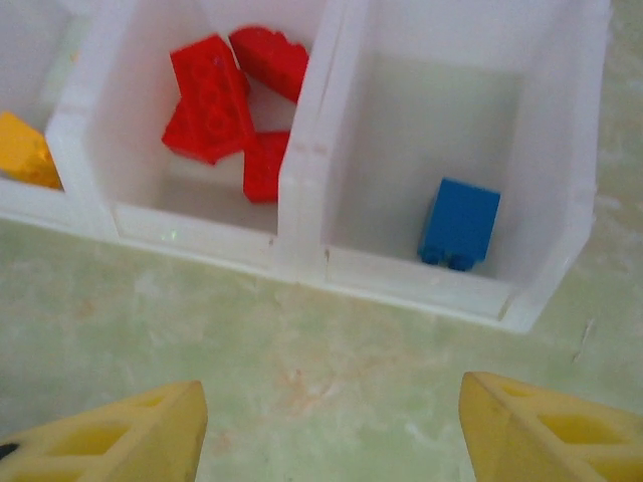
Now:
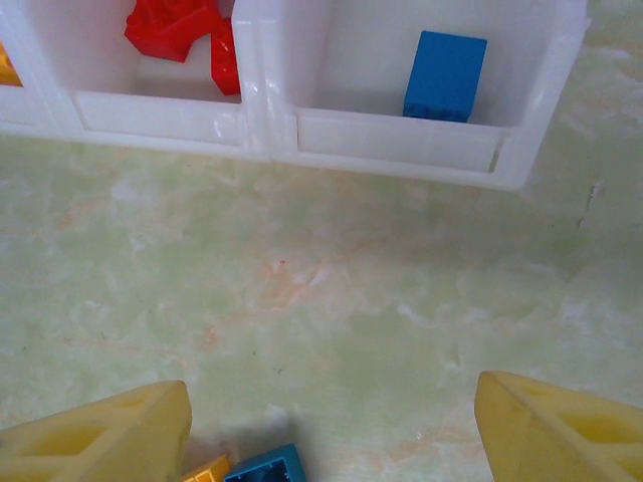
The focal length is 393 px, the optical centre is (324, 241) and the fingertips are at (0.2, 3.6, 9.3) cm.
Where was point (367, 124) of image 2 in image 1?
[390, 269]
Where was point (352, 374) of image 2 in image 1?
out of view
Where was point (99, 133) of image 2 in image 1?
[134, 240]
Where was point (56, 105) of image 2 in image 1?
[95, 213]
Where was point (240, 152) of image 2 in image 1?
[269, 273]
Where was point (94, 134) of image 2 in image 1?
[129, 240]
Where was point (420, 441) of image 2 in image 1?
out of view
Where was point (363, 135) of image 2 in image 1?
[386, 277]
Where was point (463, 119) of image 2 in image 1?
[477, 266]
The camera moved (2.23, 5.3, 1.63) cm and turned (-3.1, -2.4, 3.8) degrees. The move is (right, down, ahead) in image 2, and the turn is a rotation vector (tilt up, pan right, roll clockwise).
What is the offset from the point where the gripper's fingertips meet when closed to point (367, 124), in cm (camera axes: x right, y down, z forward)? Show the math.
In image 1: (390, 269)
Lens distortion: small
Corrected for the turn = (390, 269) rotated by (3.1, 2.4, -3.8) degrees = (408, 243)
Shift in y = 243 - 124 = 119 px
Pixels from centre = 243 - 241 = 2 px
Depth = (focal length * move down - pixels from centre * move ahead) / shift = (393 * 5.3 - 2 * 1.63) / 119 = (2082.9 - 3.26) / 119 = 2079.64 / 119 = 17.5 cm
Right of the camera = (x - centre x) * depth / focal length = (367 - 324) * 17.5 / 393 = 1.9 cm
Down from the camera = (y - centre y) * depth / focal length = (124 - 241) * 17.5 / 393 = -5.2 cm
Offset = (right, down, depth) - fingertips = (1.9, -5.2, 17.5) - (0.2, 3.6, 9.3) = (1.7, -8.8, 8.2) cm
Between the fingers? no
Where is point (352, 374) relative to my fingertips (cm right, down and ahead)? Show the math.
In image 1: out of view, so can't triangulate
Depth ≈ 20.1 cm
Right of the camera = (x - centre x) * depth / focal length = (352 - 324) * 20.1 / 393 = 1.4 cm
Down from the camera = (y - centre y) * depth / focal length = (374 - 241) * 20.1 / 393 = 6.8 cm
Offset = (right, down, depth) - fingertips = (1.4, 6.8, 20.1) - (0.2, 3.6, 9.3) = (1.2, 3.2, 10.8) cm
Between the fingers? no
